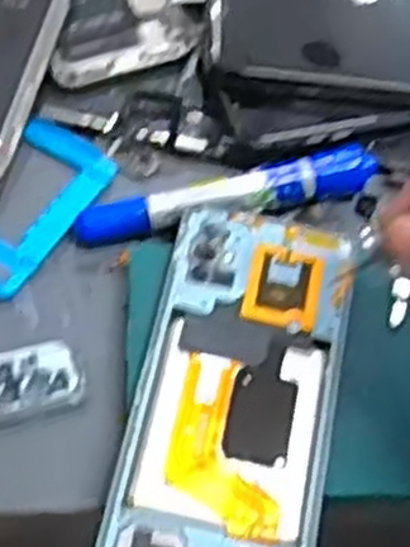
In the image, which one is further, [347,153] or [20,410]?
[347,153]

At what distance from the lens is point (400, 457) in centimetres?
36.8

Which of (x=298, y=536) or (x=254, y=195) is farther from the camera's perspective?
(x=254, y=195)

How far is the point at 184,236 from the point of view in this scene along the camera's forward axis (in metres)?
0.407

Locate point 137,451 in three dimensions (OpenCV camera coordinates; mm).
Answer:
(-25, 65, 357)

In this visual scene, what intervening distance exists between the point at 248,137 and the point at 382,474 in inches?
6.67

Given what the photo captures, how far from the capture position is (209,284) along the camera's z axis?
0.393 meters

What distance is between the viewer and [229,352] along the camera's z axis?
37.7cm

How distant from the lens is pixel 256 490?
0.352 m

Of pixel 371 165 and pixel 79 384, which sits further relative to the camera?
pixel 371 165

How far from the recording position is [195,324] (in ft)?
1.256

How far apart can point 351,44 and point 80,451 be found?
0.771 feet

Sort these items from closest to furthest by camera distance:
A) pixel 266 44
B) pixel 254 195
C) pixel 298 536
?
pixel 298 536, pixel 254 195, pixel 266 44

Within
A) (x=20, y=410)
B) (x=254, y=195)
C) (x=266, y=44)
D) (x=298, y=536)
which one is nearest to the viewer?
(x=298, y=536)

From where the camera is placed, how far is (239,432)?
1.185 feet

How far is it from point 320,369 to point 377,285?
5.0 centimetres

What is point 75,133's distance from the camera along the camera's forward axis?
45.0cm

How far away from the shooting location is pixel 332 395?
14.79 inches

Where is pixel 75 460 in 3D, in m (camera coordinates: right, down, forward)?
(-0.050, 0.072, 0.377)

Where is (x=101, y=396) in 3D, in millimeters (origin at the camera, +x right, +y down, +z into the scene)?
(-41, 49, 389)

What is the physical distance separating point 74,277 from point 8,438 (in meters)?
0.076

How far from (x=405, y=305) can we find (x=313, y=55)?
0.139 m

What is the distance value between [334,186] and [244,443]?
138 mm
